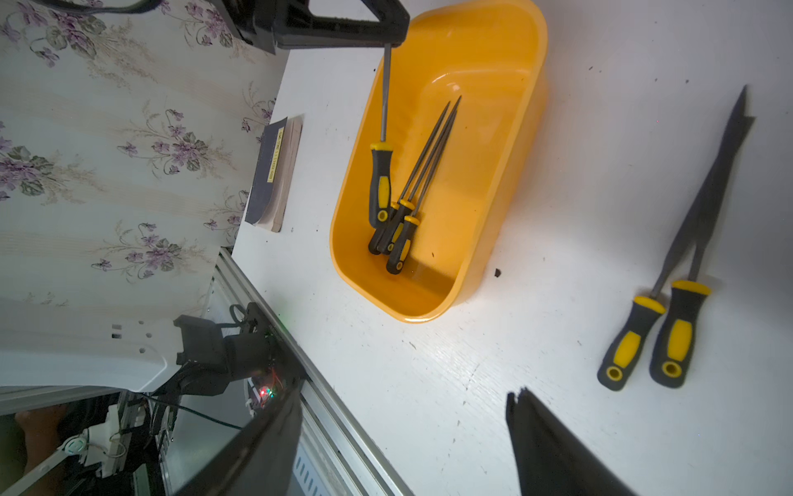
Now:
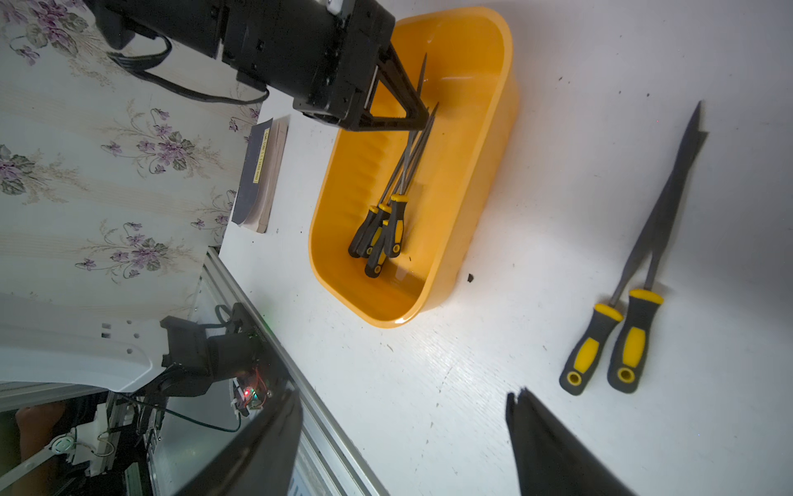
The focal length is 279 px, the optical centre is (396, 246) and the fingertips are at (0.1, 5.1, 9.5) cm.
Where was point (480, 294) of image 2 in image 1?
[509, 289]
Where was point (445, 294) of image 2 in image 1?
[472, 289]
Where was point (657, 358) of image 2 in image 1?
[706, 351]
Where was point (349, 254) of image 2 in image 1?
[369, 251]
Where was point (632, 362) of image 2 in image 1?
[678, 355]
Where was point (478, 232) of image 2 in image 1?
[505, 227]
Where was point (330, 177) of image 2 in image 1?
[351, 173]
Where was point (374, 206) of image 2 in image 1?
[395, 201]
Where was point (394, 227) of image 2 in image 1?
[416, 223]
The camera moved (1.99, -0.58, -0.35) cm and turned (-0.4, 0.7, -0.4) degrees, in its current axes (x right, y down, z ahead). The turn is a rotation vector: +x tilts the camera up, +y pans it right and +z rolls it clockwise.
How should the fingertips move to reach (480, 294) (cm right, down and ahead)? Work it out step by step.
Same point in image 1: (509, 289)
Lens distortion: small
With the camera's turn undone = (509, 289) rotated by (0.4, -0.7, 0.4) degrees = (505, 288)
Parallax in x = 505 - 480 = 25 px
Pixels from centre = 505 - 396 = 109 px
Depth = (focal length * move right - pixels from centre * move ahead) / parallax = (279 * 1.99 - 109 * (-0.35)) / 25 = (555.21 - (-38.15)) / 25 = 593.36 / 25 = 23.7 cm
Right of the camera ≈ 7.2 cm
Down from the camera ≈ 3.8 cm
Offset = (right, down, depth) - fingertips = (7.2, 3.8, 23.7) - (0.1, 5.1, 9.5) = (7.1, -1.3, 14.2) cm
Is that point where the fingertips would close? no
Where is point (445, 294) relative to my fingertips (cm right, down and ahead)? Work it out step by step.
Same point in image 1: (472, 289)
Lens distortion: small
With the camera's turn undone = (472, 289) rotated by (0.4, -0.7, 0.4) degrees = (468, 287)
Parallax in x = 468 - 445 = 23 px
Pixels from centre = 468 - 396 = 72 px
Depth = (focal length * move right - pixels from centre * move ahead) / parallax = (279 * 1.99 - 72 * (-0.35)) / 23 = (555.21 - (-25.2)) / 23 = 580.41 / 23 = 25.2 cm
Right of the camera ≈ 4.4 cm
Down from the camera ≈ 4.0 cm
Offset = (right, down, depth) - fingertips = (4.4, 4.0, 25.2) - (0.1, 5.1, 9.5) = (4.3, -1.1, 15.7) cm
Is that point where the fingertips would close? no
